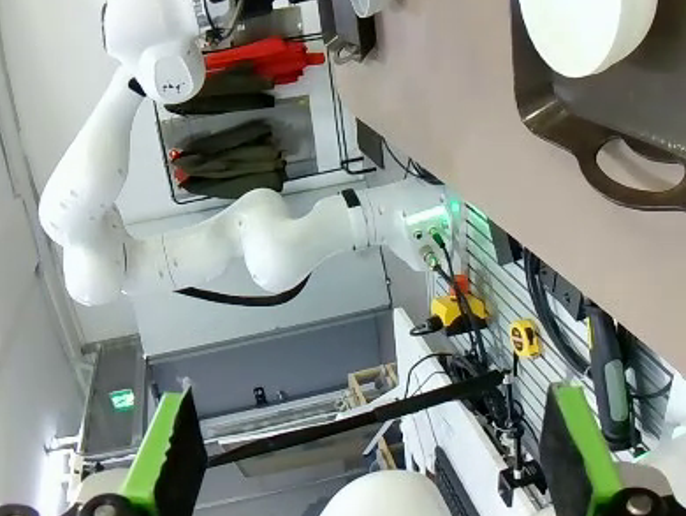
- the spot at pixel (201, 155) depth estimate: 4.27 m
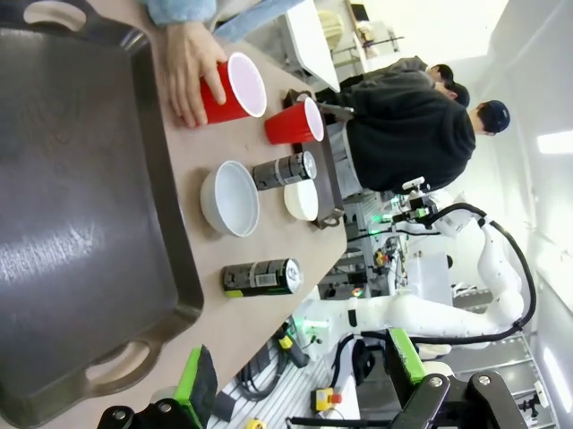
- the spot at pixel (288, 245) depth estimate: 0.69 m
